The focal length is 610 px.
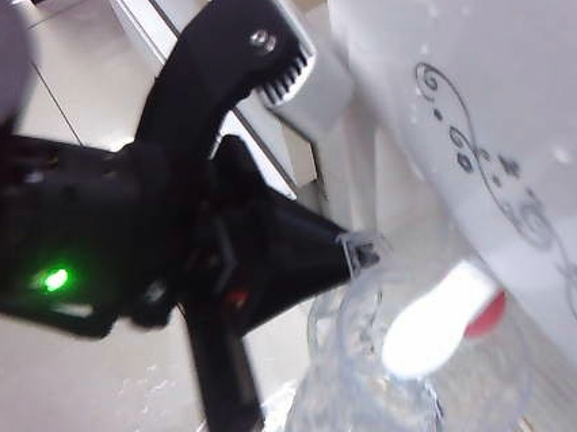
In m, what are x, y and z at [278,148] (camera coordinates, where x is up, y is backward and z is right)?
(0.052, -0.476, -0.008)

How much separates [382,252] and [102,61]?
1.26m

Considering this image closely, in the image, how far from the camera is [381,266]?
0.822 ft

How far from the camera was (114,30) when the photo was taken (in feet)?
4.68

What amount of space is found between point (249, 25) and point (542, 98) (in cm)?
9.5

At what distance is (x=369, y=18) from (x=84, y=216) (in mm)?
107

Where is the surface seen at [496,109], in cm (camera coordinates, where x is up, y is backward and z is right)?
(2.4, -13.7, 4.7)

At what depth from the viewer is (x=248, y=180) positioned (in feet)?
0.81

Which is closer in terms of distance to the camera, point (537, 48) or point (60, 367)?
point (537, 48)

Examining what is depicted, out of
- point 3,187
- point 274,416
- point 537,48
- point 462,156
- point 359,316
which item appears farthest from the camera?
point 274,416

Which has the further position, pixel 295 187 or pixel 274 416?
pixel 274 416

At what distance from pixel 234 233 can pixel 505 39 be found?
12.1 centimetres

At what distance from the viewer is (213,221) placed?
22.2 centimetres

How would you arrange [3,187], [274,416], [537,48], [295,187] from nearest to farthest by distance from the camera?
1. [537,48]
2. [3,187]
3. [295,187]
4. [274,416]

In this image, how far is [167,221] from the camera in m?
0.21

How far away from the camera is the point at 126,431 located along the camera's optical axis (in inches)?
38.06

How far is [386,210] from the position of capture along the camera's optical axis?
10.36 inches

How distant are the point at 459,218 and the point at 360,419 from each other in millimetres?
79

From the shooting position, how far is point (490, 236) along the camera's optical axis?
0.17 m

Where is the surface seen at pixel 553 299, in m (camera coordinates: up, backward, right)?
(-0.022, -0.158, 0.070)

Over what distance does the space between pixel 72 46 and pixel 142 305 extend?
4.412 ft

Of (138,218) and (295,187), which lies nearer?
(138,218)

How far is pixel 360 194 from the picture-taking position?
27.9 cm
